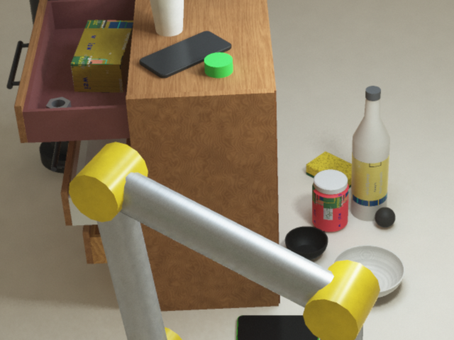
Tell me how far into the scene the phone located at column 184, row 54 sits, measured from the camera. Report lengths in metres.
2.02
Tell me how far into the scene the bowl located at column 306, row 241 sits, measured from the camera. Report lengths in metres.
2.35
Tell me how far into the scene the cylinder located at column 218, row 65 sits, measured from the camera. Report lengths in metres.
1.96
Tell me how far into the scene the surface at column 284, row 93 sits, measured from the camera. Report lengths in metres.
2.82
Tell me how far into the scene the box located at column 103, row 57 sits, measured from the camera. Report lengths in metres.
2.10
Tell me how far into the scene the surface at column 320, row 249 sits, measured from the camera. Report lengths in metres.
2.28
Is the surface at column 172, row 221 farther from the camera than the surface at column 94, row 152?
No
